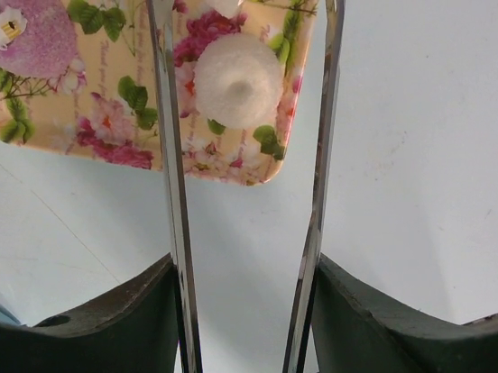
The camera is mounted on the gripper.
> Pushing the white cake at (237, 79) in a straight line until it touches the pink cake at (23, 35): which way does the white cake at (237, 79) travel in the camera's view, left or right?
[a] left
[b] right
[a] left
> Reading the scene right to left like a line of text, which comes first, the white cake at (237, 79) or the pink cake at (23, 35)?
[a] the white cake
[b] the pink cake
[a] the white cake
